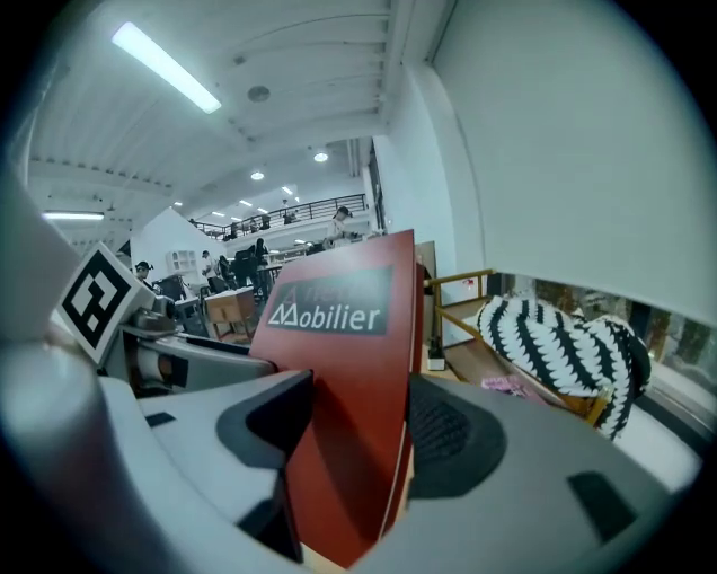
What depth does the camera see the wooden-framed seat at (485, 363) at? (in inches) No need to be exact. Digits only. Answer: 23
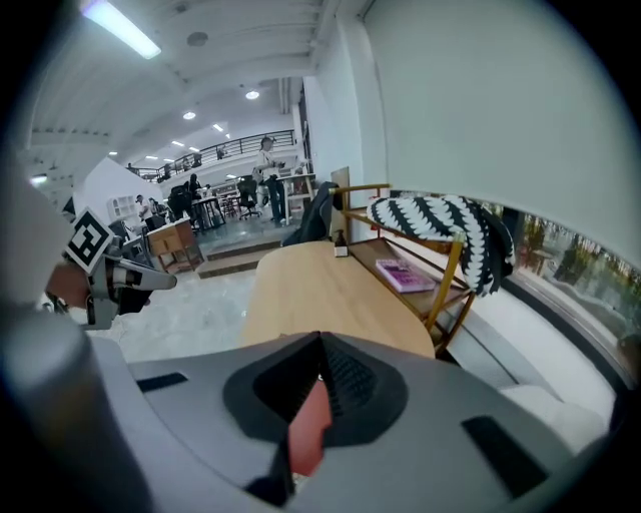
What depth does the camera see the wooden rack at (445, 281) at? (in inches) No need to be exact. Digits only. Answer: 12
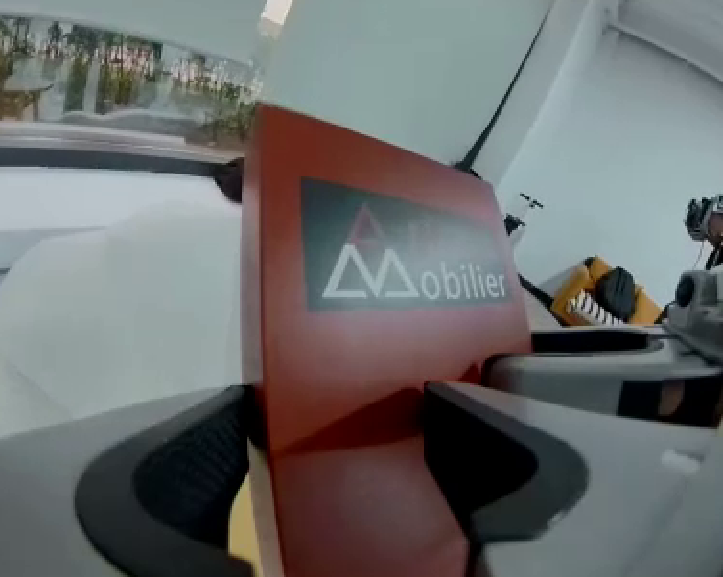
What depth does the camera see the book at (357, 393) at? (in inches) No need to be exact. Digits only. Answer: 4
